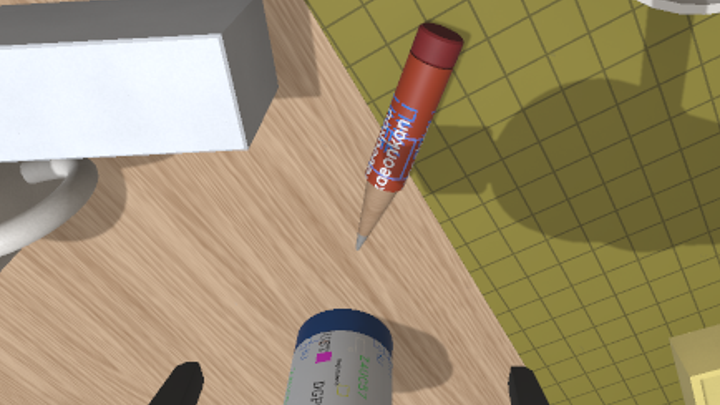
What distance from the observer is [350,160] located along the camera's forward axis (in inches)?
9.24

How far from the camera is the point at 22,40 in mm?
163

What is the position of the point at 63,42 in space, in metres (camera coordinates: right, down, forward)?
(-0.083, -0.046, 0.158)

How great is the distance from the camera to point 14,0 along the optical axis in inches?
8.08

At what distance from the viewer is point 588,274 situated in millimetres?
264

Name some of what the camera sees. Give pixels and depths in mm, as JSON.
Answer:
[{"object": "marker", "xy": [408, 120], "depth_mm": 203}, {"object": "block", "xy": [90, 78], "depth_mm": 163}, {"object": "bottle", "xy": [337, 399], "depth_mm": 242}]

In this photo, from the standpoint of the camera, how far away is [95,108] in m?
0.169

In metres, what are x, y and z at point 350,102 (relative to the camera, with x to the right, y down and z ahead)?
(-0.003, -0.041, 0.219)

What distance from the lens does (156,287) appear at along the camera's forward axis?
0.285 m

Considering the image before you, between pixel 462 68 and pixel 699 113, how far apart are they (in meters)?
0.102

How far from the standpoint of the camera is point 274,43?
207 millimetres

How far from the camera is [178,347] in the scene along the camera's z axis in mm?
310
